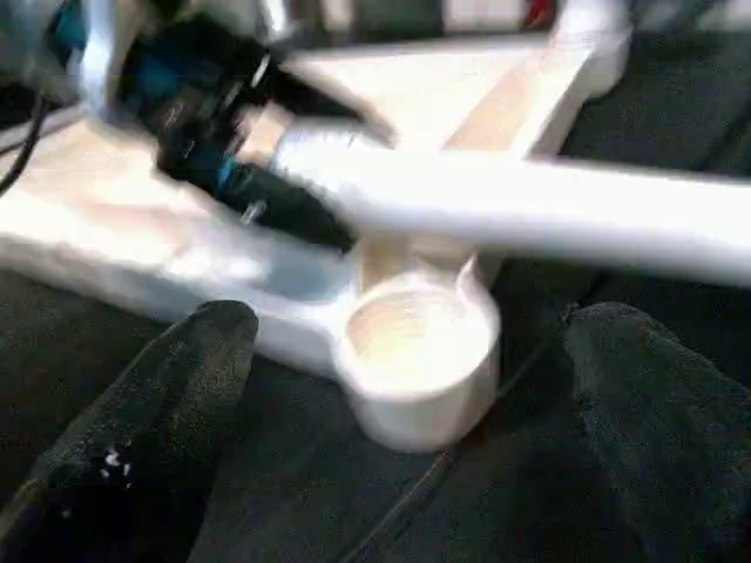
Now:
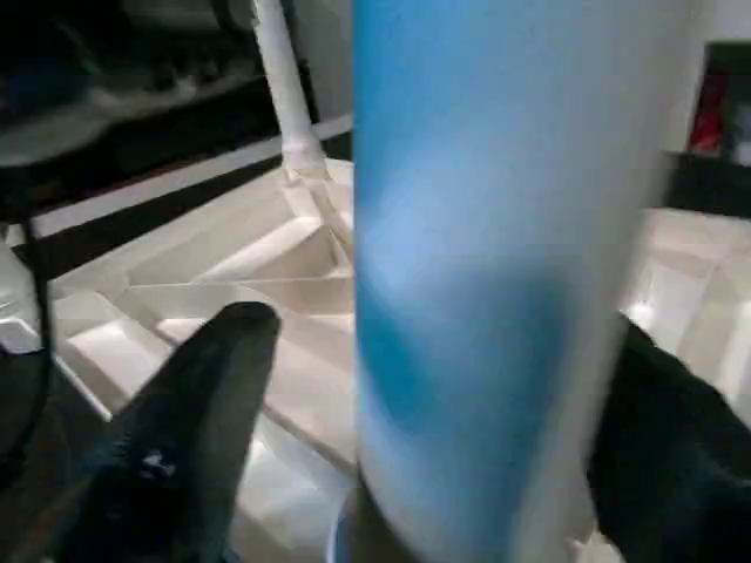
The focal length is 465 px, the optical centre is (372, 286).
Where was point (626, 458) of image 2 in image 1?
out of view
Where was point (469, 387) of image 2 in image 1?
out of view
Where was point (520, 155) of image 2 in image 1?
out of view
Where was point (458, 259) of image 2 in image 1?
out of view
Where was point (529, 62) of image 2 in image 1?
out of view
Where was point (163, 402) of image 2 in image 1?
on the gripper
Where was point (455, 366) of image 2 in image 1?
out of view
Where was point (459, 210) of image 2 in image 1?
out of view
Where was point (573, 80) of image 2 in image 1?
out of view
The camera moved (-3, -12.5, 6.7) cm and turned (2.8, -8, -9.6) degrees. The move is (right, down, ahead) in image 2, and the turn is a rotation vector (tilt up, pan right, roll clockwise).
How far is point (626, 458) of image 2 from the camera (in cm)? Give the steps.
Match in image 1: out of view, so can't triangulate
Depth ≈ 7.6 cm
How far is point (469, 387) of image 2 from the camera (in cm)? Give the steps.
Match in image 1: out of view, so can't triangulate
Depth ≈ 6.4 cm
